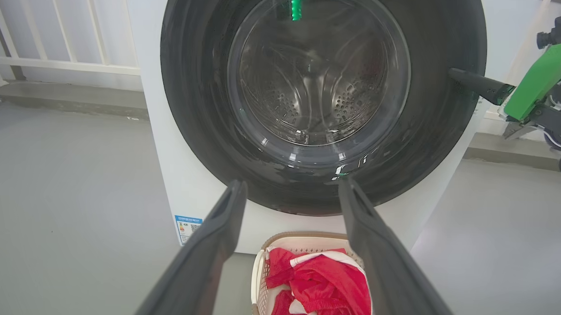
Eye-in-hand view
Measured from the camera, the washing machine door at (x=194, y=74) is 0.365 m away.
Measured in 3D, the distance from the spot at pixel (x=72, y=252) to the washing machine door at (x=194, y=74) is 0.623 m.
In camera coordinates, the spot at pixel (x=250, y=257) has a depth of 0.637 m.
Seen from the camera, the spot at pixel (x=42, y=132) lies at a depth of 1.146 m.
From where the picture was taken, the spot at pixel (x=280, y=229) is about 0.559 m away.
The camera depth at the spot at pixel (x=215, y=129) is 0.413 m.
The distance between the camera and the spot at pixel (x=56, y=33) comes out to 1.102 m.
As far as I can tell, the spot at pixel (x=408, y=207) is 0.490 m from the camera.
